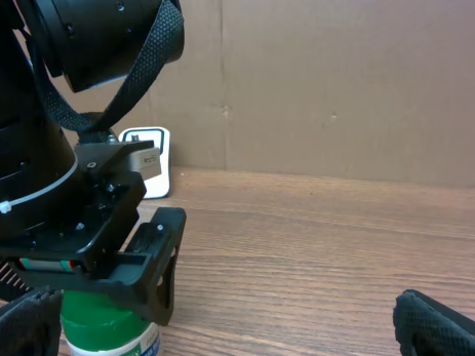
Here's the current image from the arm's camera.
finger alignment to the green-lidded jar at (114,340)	left by 7.8 cm, down by 10.8 cm
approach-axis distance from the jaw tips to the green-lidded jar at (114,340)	7.9 cm
